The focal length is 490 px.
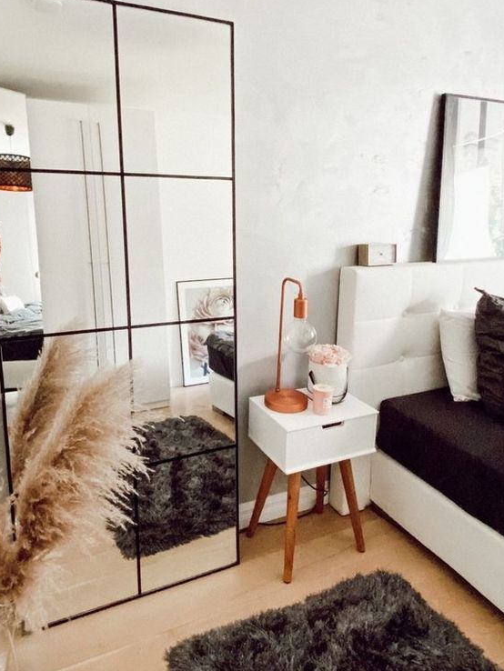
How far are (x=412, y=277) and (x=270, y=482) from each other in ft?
3.32

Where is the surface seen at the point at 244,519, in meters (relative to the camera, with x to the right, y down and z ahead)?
(-0.03, 0.77, 2.11)

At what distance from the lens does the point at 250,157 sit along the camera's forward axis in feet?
5.82

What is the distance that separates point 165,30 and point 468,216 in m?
1.50

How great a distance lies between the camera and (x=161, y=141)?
1579 millimetres

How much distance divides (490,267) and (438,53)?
3.13 ft

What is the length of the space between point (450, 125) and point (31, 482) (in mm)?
2084

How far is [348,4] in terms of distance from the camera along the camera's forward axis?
1820 mm

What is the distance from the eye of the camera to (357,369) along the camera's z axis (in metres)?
2.06

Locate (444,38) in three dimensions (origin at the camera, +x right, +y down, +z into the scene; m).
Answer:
(0.82, -1.27, 2.06)

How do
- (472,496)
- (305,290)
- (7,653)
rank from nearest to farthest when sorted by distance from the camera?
(7,653), (472,496), (305,290)

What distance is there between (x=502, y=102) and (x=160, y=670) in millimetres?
2599

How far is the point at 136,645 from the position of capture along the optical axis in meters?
1.57

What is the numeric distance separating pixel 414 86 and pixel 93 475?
194cm

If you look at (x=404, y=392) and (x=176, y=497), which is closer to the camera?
(x=176, y=497)

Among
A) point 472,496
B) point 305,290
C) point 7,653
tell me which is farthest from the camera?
point 305,290

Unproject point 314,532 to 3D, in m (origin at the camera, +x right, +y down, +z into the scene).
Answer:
(0.26, 0.81, 2.10)

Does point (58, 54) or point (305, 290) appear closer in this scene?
point (58, 54)

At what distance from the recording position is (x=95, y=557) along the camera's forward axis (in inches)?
68.3

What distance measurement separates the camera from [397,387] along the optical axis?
7.10 feet

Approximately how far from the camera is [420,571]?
1898 millimetres

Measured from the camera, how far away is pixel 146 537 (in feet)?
5.93
